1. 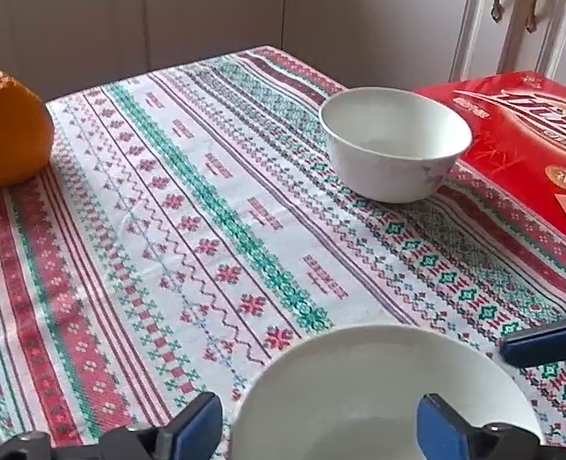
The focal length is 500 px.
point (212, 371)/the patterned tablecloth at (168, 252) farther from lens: the patterned tablecloth at (168, 252)
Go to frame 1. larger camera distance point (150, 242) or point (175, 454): point (150, 242)
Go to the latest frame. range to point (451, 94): 538 mm
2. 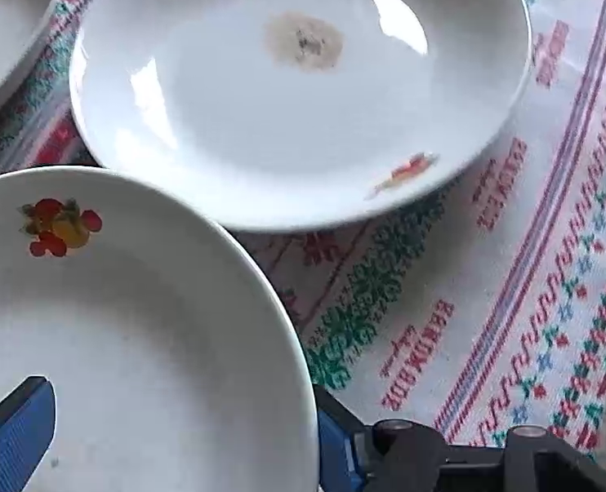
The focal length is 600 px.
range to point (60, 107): 262 mm
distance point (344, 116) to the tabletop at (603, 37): 128 mm
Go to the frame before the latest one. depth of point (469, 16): 787 mm
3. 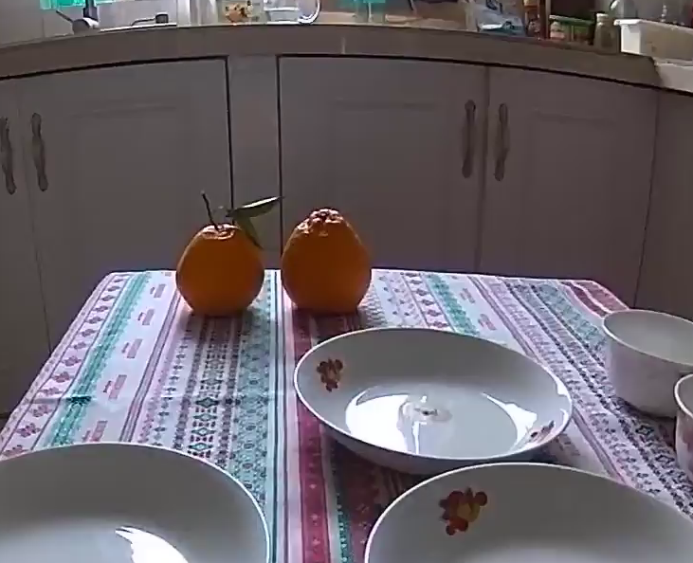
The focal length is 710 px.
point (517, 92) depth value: 1281 mm
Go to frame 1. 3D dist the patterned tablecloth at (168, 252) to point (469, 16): 739 mm
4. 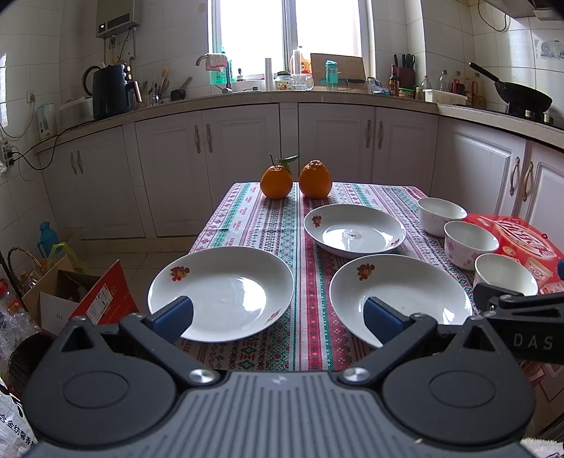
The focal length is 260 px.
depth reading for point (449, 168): 1094 mm
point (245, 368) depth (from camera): 237 mm
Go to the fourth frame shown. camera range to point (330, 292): 292 mm
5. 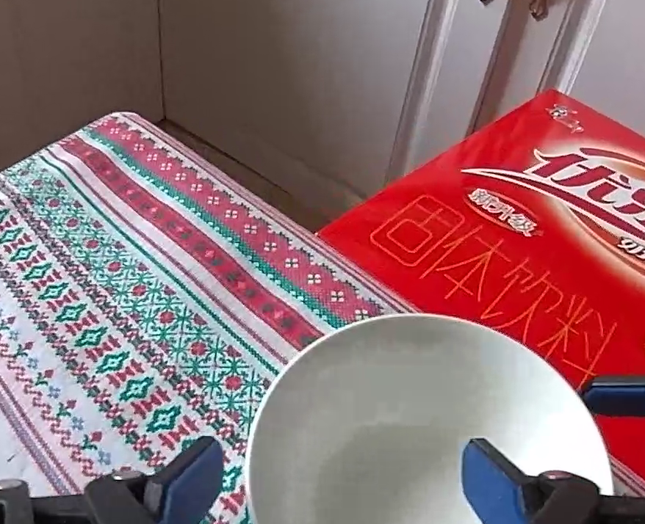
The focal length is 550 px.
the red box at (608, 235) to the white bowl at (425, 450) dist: 234 mm
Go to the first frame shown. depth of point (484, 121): 493 mm
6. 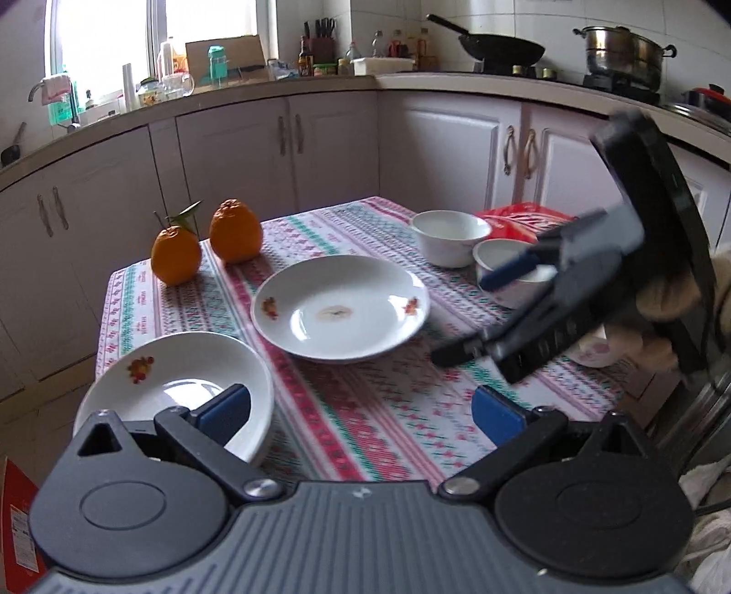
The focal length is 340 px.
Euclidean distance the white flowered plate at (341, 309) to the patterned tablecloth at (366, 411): 145 mm
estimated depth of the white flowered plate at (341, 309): 385 mm
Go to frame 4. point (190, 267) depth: 365 mm
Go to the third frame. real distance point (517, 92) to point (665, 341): 839 mm
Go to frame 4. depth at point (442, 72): 1137 mm
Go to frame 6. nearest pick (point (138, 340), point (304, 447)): point (304, 447)
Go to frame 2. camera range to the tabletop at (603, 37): 238 mm
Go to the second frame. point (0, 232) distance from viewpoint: 166 mm
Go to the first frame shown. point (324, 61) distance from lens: 1178 mm
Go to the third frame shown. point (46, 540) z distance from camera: 319 mm
